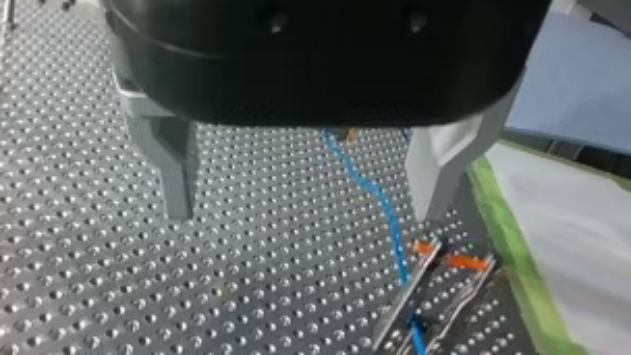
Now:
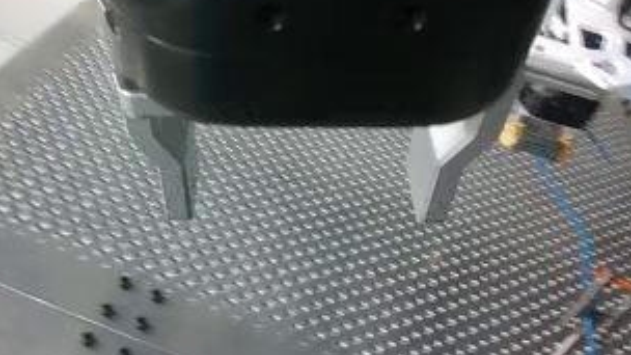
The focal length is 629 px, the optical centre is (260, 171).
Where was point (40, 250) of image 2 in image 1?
out of view
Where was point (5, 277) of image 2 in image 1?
out of view
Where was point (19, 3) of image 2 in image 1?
out of view
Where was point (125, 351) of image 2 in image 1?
out of view
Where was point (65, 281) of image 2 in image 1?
out of view
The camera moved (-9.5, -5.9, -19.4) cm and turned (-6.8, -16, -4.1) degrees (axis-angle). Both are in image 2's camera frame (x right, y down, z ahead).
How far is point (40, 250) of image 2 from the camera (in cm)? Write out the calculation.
Same point in image 1: out of view, so can't triangulate
Estimated depth ~ 54.1 cm
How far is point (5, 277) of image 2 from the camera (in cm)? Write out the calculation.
Same point in image 1: out of view, so can't triangulate
Estimated depth ~ 51.3 cm
